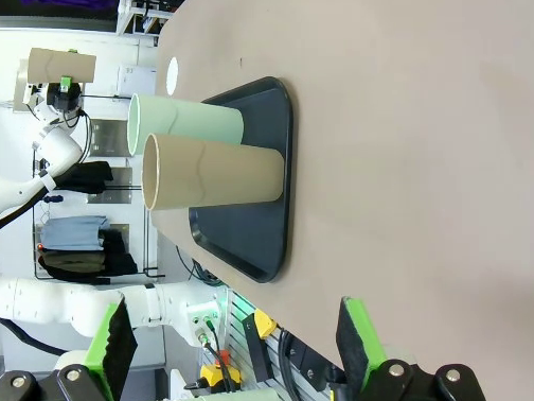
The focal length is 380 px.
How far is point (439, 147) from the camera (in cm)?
25.9
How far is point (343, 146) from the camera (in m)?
0.361
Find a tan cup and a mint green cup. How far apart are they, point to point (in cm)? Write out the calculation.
Tan cup: pixel (188, 171), depth ≈ 39.2 cm
Mint green cup: pixel (153, 115), depth ≈ 48.4 cm
Offset in the image plane ≈ 10.0 cm
Depth offset = 48.4 - 39.2 = 9.2 cm
Straight-line distance = √(offset in the image plane² + depth offset²) = √(10.0² + 9.2²) = 13.6 cm
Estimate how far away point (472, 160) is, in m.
0.233
